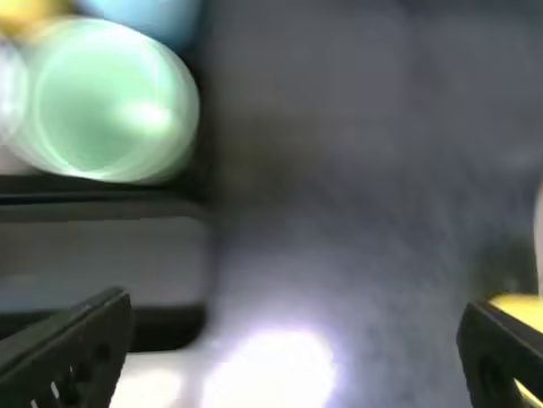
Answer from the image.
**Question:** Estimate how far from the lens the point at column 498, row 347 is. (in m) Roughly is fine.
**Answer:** Around 0.08 m.

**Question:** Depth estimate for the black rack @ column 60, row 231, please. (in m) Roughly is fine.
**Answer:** Around 0.24 m.

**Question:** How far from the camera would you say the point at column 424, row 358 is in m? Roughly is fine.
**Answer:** Around 0.26 m.

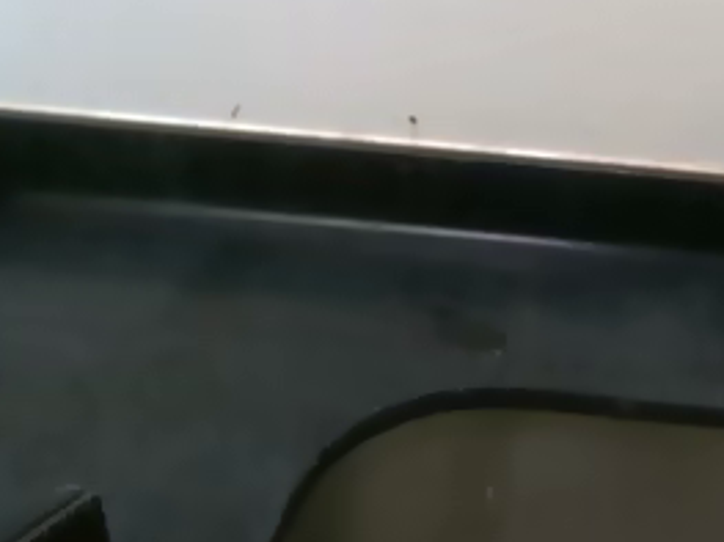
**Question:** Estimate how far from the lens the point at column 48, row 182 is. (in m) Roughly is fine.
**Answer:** Around 0.55 m.

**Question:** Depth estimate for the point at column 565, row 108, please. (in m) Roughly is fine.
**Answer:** Around 0.47 m.

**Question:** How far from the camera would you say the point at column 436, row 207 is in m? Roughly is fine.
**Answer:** Around 0.50 m.

